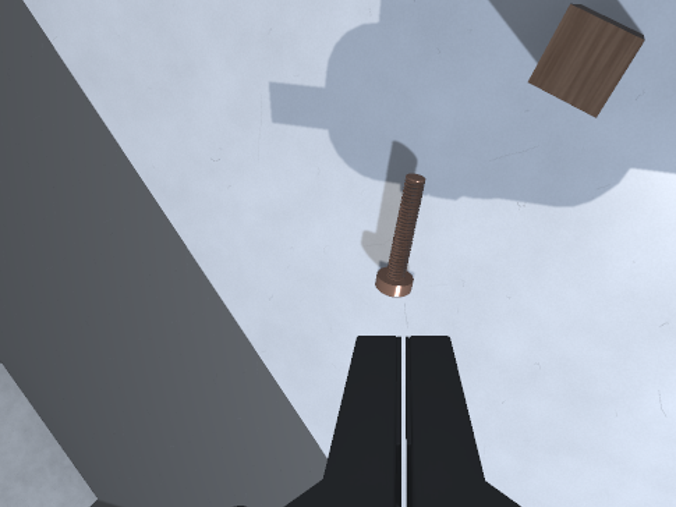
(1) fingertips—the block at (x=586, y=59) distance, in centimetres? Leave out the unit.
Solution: 9.9
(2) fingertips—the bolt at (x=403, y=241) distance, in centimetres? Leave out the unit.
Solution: 10.3
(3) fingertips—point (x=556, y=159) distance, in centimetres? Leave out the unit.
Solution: 11.0
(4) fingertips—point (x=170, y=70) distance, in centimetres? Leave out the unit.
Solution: 19.0
